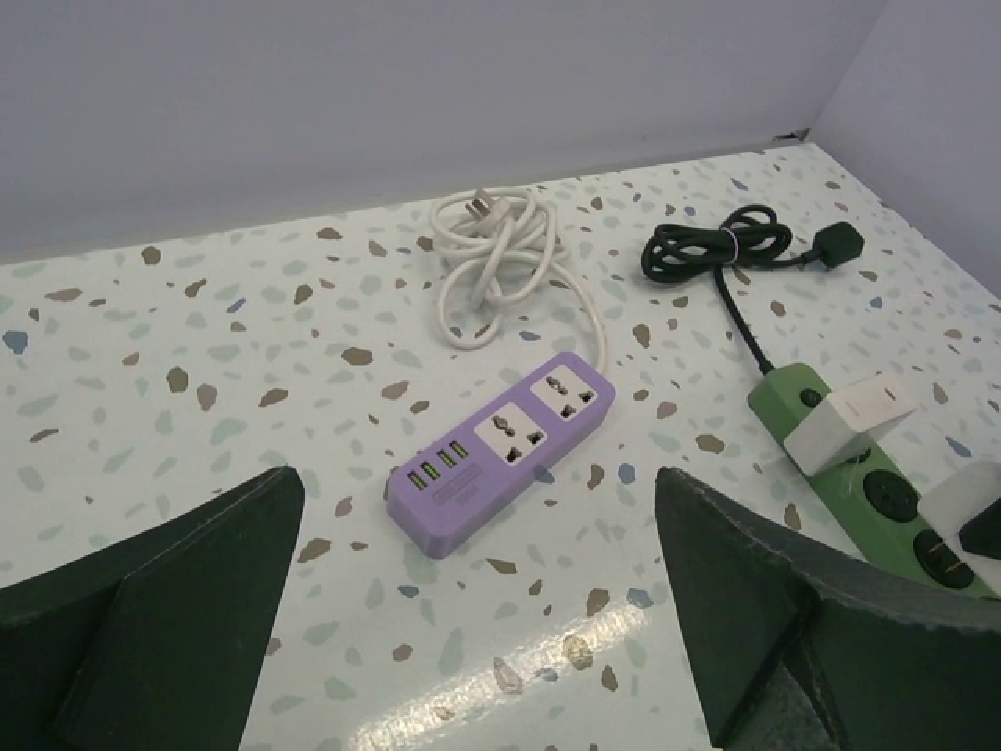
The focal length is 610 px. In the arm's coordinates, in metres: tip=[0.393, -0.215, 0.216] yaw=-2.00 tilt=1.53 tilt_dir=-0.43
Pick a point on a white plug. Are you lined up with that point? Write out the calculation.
White plug: pixel (864, 410)
Going straight down, the gripper lands at: (430, 683)
Offset right in the picture ≈ 0.235 m
Offset up in the picture ≈ 0.133 m
Picture right, in the arm's axes = (cos(yaw), sin(yaw)) = (cos(-2.00), sin(-2.00)) = (-0.416, -0.909)
Picture up, in the arm's axes = (-sin(yaw), cos(yaw)) = (0.909, -0.416)
Move = offset right × picture right + offset up × picture up = 0.235 × (-0.416, -0.909) + 0.133 × (0.909, -0.416) = (0.023, -0.269) m
Goal = tip + move = (0.393, -0.215) + (0.023, -0.269) = (0.416, -0.484) m
Distance to move = √(0.023² + (-0.269)²) = 0.270 m
Lined up (within 0.02 m)? 0.270 ≥ 0.02, so no
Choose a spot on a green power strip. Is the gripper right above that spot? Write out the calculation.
Green power strip: pixel (790, 390)
Going straight down, the gripper lands at: (430, 683)
Offset right in the picture ≈ 0.236 m
Offset up in the picture ≈ 0.189 m
Picture right, in the arm's axes = (cos(yaw), sin(yaw)) = (cos(-2.00), sin(-2.00)) = (-0.416, -0.909)
Picture up, in the arm's axes = (-sin(yaw), cos(yaw)) = (0.909, -0.416)
Move = offset right × picture right + offset up × picture up = 0.236 × (-0.416, -0.909) + 0.189 × (0.909, -0.416) = (0.074, -0.293) m
Goal = tip + move = (0.393, -0.215) + (0.074, -0.293) = (0.467, -0.508) m
Distance to move = √(0.074² + (-0.293)²) = 0.302 m
Lined up (within 0.02 m)? 0.302 ≥ 0.02, so no
